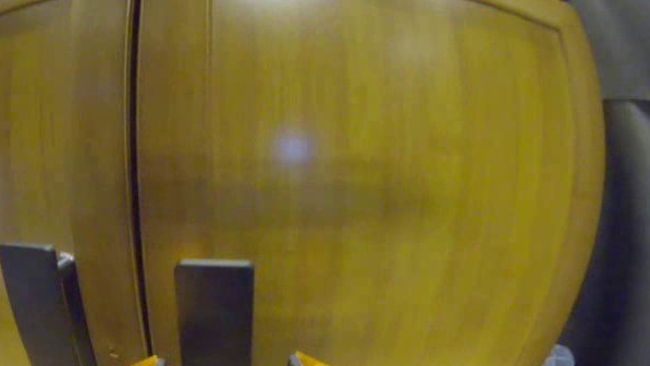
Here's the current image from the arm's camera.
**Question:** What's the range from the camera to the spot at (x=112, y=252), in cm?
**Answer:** 12.5 cm.

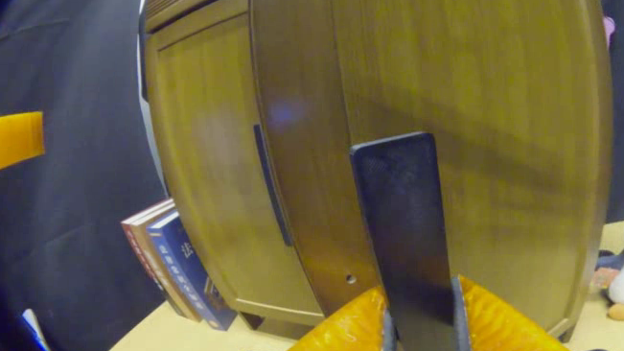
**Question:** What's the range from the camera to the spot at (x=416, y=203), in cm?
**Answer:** 9.4 cm.

